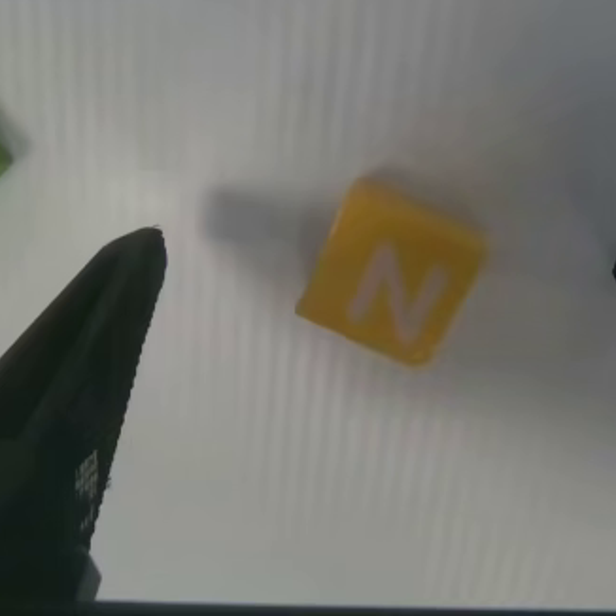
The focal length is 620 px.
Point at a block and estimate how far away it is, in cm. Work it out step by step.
Location: (403, 256)
Edges: (328, 244), (457, 306)
Span in the image = √((457 - 328)² + (306 - 244)²) = 143 px
True span ≈ 2.8 cm
Distance = focal length × true span / span in the image = 620 × 2.8 / 143 = 12.1 cm
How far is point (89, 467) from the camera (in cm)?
9.0
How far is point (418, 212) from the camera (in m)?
0.125
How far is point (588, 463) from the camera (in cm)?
14.3
